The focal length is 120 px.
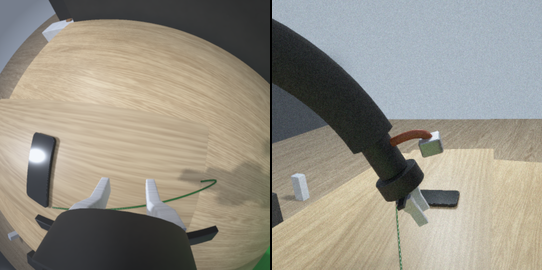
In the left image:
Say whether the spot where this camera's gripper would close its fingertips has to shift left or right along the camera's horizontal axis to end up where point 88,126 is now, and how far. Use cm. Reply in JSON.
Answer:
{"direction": "left", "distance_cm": 7.4}

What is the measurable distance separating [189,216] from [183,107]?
0.19 metres

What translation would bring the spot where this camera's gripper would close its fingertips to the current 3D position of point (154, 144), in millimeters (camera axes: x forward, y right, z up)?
(76, 38, 35)

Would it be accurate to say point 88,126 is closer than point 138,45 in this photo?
Yes

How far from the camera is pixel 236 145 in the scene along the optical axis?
175mm

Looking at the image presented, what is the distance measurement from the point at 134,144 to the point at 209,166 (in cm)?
13.2

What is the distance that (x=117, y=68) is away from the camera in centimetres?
22.2

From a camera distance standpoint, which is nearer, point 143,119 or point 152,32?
point 143,119

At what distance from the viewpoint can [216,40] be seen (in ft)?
0.76

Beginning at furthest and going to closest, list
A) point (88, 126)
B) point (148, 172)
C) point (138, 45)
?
point (138, 45), point (88, 126), point (148, 172)

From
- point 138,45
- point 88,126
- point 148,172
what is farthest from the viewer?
point 138,45

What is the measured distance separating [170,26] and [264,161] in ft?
1.50

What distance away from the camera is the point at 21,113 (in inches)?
8.73

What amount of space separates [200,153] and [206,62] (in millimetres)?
210

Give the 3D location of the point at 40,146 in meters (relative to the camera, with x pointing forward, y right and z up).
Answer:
(0.190, -0.186, -0.023)

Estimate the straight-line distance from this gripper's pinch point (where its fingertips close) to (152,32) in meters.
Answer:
0.36

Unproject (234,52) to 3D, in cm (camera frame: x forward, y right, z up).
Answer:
(22.6, 31.1, 26.1)

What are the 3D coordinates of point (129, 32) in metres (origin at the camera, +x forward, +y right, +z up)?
(0.249, -0.015, 0.276)

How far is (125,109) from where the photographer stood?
0.659 ft

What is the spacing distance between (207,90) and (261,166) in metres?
0.21

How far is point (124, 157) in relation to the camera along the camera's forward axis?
185mm

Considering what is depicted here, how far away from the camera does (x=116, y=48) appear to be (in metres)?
0.24

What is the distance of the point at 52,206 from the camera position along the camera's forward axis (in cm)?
17.3

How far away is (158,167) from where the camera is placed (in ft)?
0.59

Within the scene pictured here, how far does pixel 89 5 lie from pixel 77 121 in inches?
17.91
